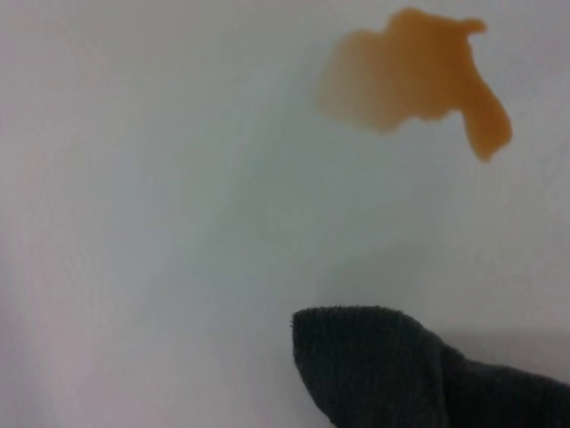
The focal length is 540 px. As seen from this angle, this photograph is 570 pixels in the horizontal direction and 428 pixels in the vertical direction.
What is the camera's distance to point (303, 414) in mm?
210

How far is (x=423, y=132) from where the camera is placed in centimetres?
24.4

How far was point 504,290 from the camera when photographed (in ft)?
0.744

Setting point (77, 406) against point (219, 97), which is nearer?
point (77, 406)

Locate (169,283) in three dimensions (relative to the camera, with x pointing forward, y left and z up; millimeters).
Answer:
(223, 50, -28)

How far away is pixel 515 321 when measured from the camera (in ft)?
0.732

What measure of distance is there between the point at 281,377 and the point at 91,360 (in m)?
0.075

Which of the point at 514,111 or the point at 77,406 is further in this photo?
the point at 514,111

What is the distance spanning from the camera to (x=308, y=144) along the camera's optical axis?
0.241 m

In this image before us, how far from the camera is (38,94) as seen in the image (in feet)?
0.800

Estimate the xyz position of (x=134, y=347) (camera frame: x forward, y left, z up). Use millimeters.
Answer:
(216, 62, -52)

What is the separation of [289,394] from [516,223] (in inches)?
4.75

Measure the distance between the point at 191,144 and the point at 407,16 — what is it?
4.70 inches

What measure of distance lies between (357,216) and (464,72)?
86mm

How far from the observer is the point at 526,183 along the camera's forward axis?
0.786 feet

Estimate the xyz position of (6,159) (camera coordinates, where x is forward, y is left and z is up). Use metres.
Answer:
(0.235, 0.123, 0.024)

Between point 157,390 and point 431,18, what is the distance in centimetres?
20.5

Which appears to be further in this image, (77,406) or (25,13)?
(25,13)

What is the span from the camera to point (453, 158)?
24.1 cm

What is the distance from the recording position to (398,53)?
0.253 m

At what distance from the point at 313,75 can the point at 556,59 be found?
0.113 metres
